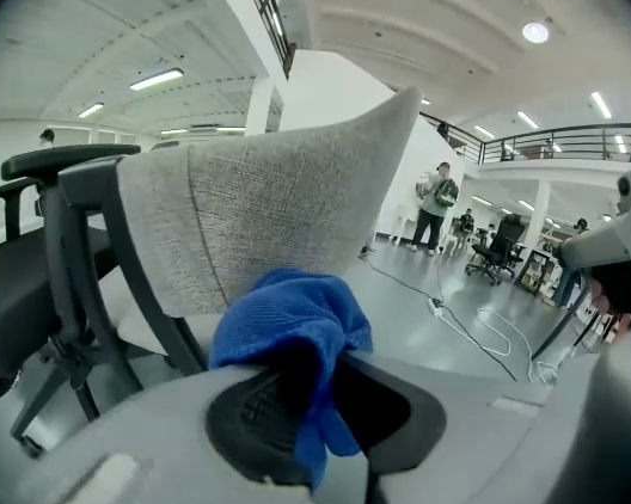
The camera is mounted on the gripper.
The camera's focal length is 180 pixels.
What's the distance from my viewpoint to the spot at <302, 120>? (Unit: metres) Roughly is fine. About 3.0 m
What's the distance to the spot at <423, 200> from the camera position? (Unit: metres) Roughly is fine. About 3.1 m
Compute the depth of the spot at <443, 252> in camera coordinates. (Unit: metres) Roughly is fine. About 3.4 m
Is the spot at <412, 240> nearer to the point the photo was taken from than the spot at <460, 370>? No
what's the gap in depth from the spot at <253, 120> to the spot at <465, 141>
(Unit: metres) Roughly is fine. About 1.8 m
